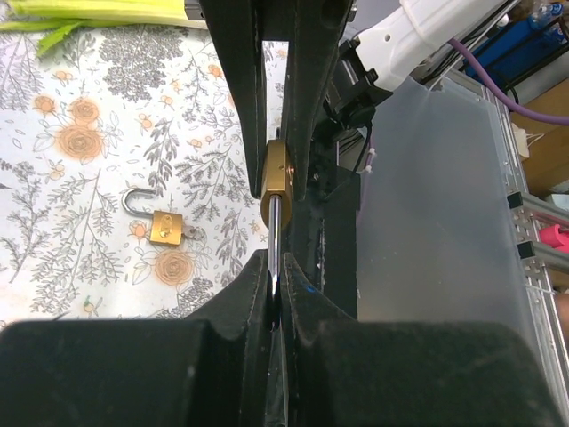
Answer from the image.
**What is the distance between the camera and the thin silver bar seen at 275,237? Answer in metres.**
0.126

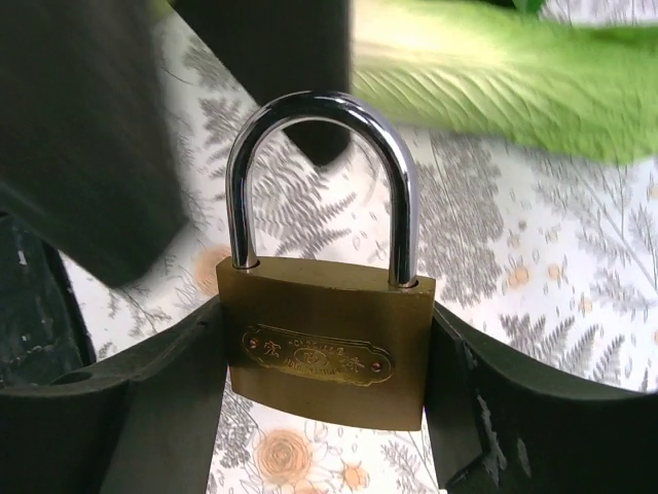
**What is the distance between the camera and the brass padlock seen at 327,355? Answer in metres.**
0.119

